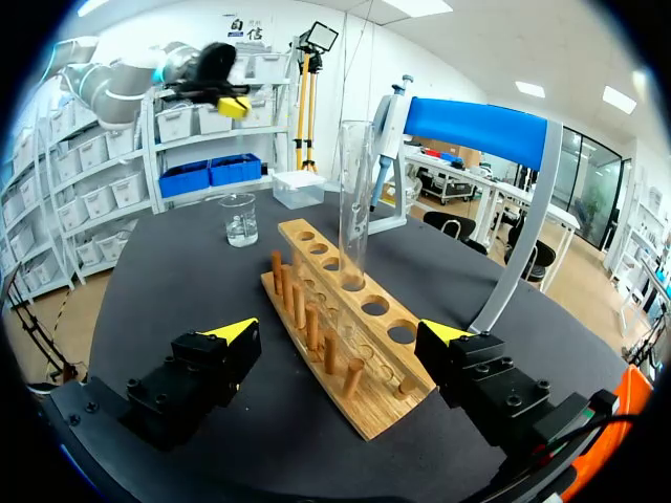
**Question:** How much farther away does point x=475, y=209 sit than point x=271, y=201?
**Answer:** Around 2.50 meters deeper.

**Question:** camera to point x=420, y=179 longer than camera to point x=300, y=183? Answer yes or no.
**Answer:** Yes

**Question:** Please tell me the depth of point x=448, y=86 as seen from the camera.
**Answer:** 3.00 meters.

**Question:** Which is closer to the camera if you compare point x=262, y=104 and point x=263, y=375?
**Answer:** That would be point x=263, y=375.

